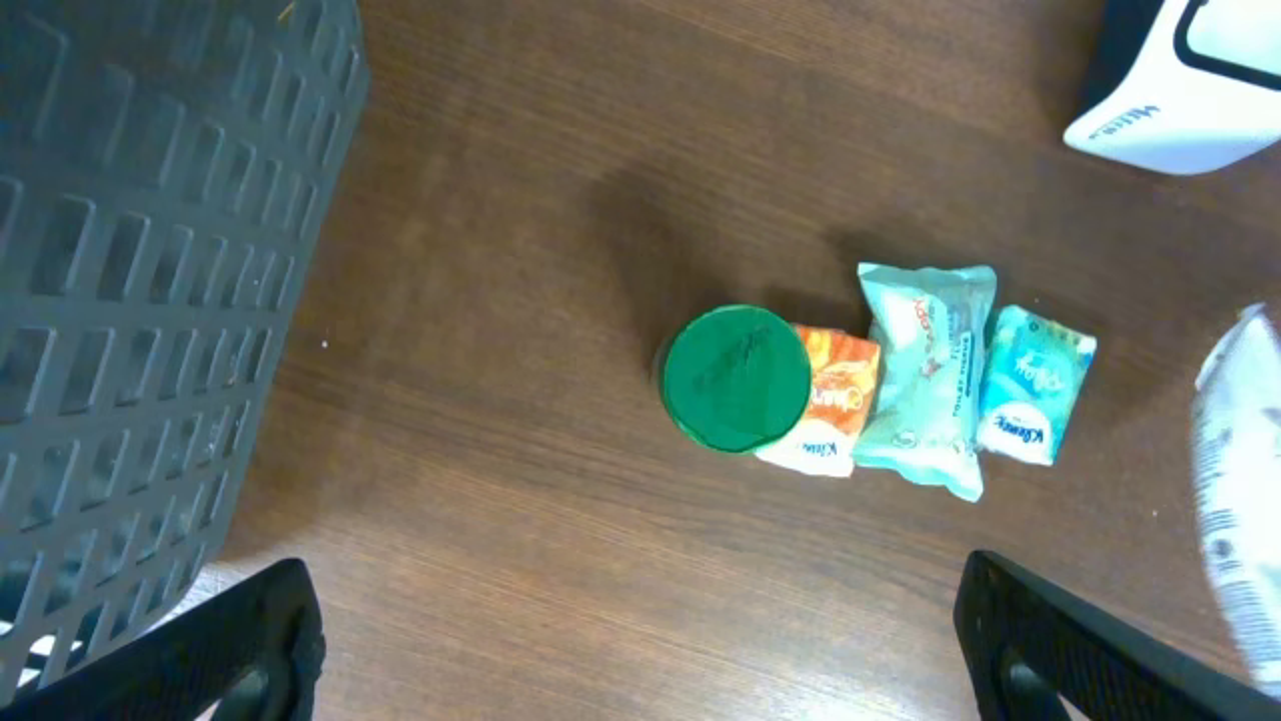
How much is the width of the green-lidded jar? (in cm)
Answer: 6.6
How long is the teal tissue packet at 1043,353 in reality? (in cm)
Answer: 7.5
The teal tissue packet at 1043,353 width? (in cm)
Answer: 4.9
